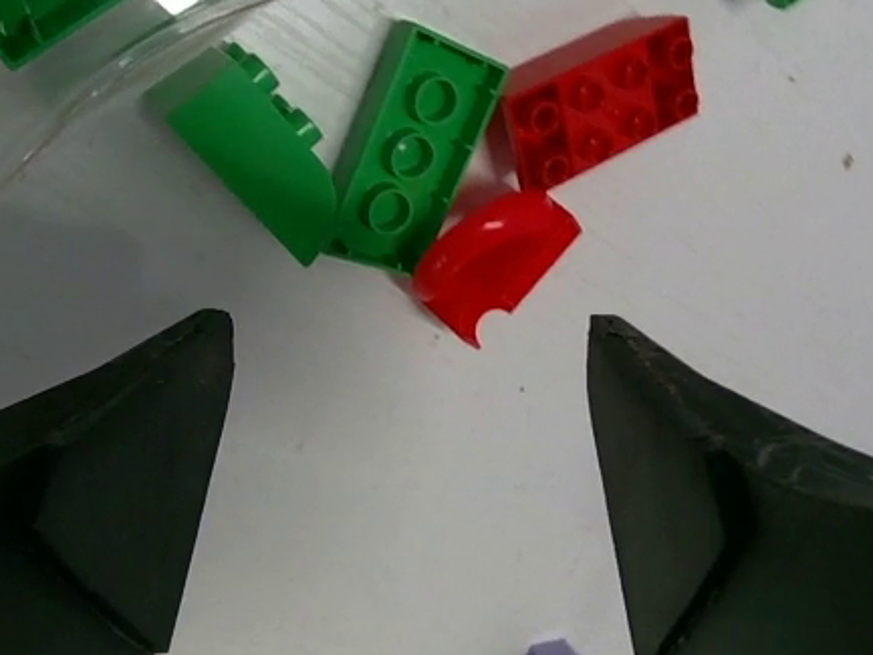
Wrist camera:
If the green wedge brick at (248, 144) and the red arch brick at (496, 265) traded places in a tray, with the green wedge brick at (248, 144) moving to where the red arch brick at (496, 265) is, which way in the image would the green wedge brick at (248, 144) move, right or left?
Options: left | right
right

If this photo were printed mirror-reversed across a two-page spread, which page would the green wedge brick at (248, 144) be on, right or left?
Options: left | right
right

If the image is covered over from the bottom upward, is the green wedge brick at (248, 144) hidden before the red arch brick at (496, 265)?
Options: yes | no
no

